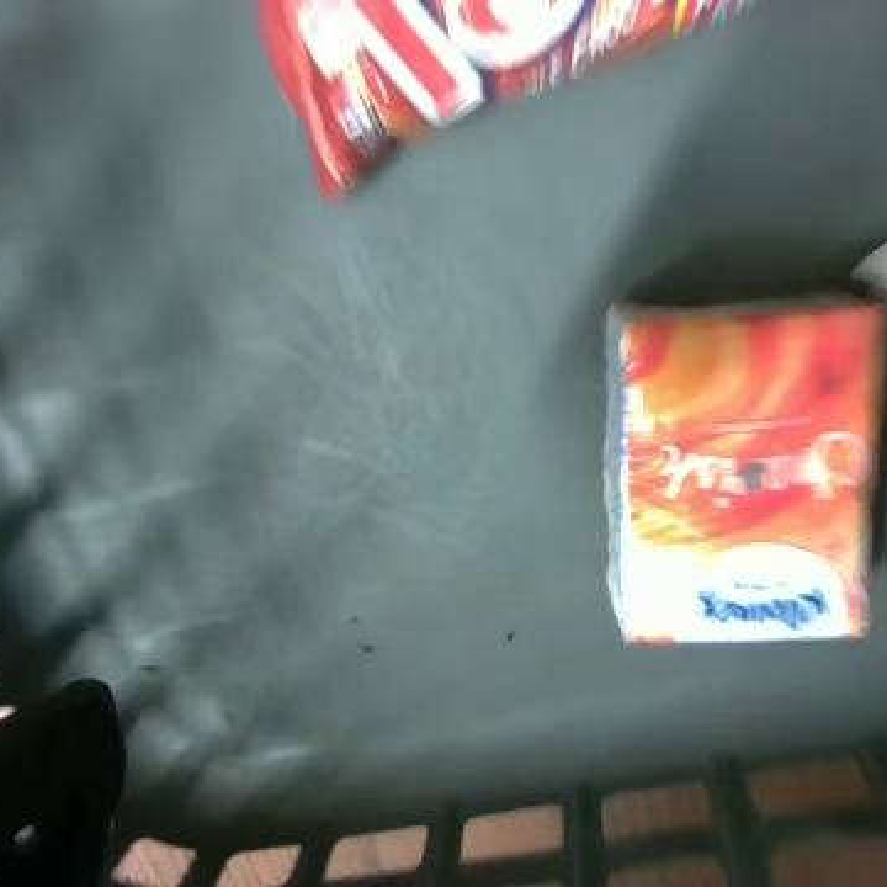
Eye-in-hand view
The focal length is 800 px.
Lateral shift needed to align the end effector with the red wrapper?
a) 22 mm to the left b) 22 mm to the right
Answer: a
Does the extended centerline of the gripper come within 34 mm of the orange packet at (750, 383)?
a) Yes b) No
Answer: b
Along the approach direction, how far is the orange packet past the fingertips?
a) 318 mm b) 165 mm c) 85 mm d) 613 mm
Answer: c
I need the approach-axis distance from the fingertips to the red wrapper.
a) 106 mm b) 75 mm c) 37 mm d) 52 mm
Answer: a
